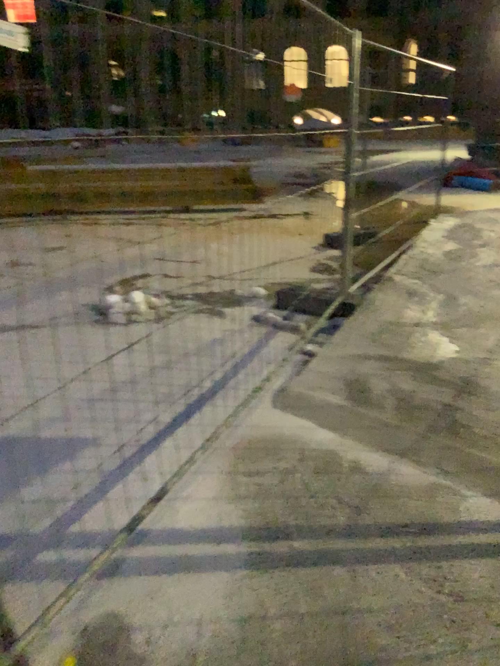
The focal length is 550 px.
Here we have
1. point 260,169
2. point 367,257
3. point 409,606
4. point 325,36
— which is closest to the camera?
point 409,606

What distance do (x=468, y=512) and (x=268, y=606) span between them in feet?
2.88

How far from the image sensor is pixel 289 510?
6.97 ft

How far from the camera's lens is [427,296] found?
4270 mm

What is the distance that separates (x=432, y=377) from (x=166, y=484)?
63.7 inches

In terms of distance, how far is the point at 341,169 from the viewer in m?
3.83

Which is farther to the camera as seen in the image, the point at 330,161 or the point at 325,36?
the point at 330,161

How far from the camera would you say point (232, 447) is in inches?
100.0

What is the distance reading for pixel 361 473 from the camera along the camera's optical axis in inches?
91.7

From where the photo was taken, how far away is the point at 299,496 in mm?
2195

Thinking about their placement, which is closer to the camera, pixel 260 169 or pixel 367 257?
pixel 260 169

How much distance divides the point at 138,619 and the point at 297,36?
2.68m

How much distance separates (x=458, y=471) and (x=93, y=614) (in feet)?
4.97

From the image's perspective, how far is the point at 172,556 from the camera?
1880mm

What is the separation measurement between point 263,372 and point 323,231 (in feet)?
3.40

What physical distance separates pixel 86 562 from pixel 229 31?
1.96 m

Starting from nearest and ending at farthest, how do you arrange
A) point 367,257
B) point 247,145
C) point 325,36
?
1. point 247,145
2. point 325,36
3. point 367,257

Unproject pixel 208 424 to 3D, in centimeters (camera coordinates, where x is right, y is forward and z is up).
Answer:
(-20, 274, -49)

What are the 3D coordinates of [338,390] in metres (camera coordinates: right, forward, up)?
(0.49, 3.00, -0.35)

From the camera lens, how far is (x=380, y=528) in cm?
202

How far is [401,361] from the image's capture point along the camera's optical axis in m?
3.27

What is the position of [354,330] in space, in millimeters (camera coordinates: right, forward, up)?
(714, 3756, -32)

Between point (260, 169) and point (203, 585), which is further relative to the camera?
point (260, 169)
